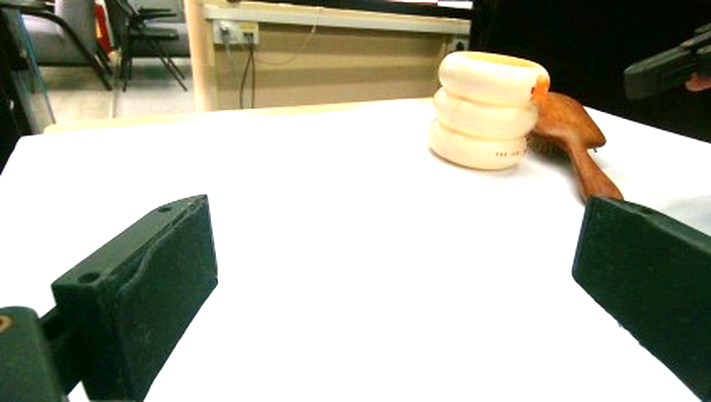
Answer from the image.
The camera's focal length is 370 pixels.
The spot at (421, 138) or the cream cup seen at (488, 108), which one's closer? cream cup seen at (488, 108)
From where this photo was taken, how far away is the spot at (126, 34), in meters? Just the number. 2.933
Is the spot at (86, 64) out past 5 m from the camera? No
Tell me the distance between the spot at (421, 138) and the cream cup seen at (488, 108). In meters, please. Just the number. 0.112
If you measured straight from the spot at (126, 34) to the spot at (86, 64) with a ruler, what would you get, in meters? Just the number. 0.435
